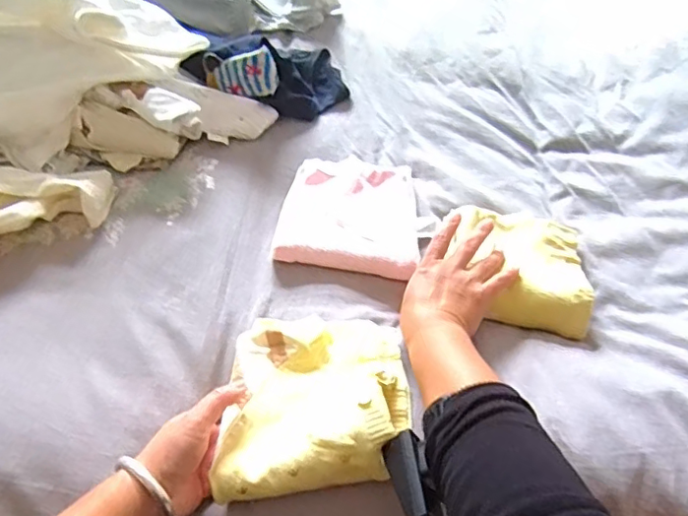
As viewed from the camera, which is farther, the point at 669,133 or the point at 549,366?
the point at 669,133

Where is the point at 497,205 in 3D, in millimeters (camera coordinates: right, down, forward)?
(180, -62, 661)

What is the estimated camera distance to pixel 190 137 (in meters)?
0.677

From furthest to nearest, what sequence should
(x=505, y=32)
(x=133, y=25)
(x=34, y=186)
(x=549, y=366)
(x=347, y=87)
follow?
1. (x=505, y=32)
2. (x=347, y=87)
3. (x=133, y=25)
4. (x=34, y=186)
5. (x=549, y=366)

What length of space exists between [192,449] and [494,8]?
85.3 cm

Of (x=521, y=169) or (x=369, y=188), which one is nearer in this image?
(x=369, y=188)

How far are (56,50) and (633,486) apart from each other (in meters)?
0.701

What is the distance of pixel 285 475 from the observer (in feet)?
1.410

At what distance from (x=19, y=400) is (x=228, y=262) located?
0.728 ft

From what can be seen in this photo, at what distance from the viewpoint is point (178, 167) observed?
2.181 feet

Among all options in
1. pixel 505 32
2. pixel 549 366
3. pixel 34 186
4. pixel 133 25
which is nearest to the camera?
pixel 549 366

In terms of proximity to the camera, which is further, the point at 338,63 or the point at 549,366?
the point at 338,63

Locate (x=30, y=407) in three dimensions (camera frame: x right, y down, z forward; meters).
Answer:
(-0.257, 0.122, 0.461)

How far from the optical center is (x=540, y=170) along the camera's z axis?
2.359 feet

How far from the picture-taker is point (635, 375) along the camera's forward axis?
0.507 metres

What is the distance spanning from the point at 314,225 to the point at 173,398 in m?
0.225

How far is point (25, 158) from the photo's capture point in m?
0.648

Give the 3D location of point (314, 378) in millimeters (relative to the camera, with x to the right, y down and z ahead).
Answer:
(-26, 107, 497)

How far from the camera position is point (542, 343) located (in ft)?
1.761

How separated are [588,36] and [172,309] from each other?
780mm

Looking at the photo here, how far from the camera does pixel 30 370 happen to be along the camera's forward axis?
1.567 feet

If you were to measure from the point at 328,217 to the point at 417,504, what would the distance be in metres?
0.322

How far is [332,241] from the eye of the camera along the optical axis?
1.911 ft
